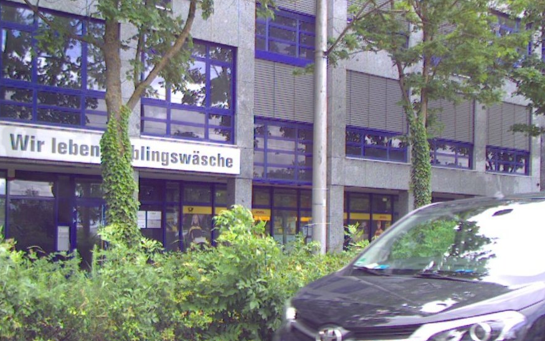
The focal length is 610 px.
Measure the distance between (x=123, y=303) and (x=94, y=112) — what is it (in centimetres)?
1098

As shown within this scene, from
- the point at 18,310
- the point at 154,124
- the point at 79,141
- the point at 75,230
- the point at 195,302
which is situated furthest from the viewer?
the point at 75,230

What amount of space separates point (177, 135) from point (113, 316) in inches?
454

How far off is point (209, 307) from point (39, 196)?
1245 cm

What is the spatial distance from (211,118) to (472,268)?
13.8 m

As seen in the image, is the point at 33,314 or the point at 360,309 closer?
the point at 360,309

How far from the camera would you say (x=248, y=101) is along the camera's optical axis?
18577 millimetres

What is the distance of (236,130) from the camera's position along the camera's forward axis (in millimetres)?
18281

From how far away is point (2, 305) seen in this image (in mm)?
4662

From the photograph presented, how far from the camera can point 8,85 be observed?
14.3 metres

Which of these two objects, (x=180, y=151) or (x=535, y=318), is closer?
(x=535, y=318)

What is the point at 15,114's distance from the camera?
14.3 m

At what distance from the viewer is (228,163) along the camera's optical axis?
17.8 meters

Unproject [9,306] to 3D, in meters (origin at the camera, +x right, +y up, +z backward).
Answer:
(-2.22, -1.09, -4.87)

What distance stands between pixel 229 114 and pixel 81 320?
13356 millimetres

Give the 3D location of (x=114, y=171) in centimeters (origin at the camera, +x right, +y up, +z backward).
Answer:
(-297, 0, -1125)

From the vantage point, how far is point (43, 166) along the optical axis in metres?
17.1

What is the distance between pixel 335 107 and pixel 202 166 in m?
5.63

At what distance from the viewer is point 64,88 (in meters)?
15.1

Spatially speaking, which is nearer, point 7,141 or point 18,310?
point 18,310

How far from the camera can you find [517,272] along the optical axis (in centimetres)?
424

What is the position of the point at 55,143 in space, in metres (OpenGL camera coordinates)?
(-5.32, 0.65, -14.56)

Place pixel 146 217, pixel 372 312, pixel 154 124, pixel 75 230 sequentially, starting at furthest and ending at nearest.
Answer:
1. pixel 75 230
2. pixel 146 217
3. pixel 154 124
4. pixel 372 312
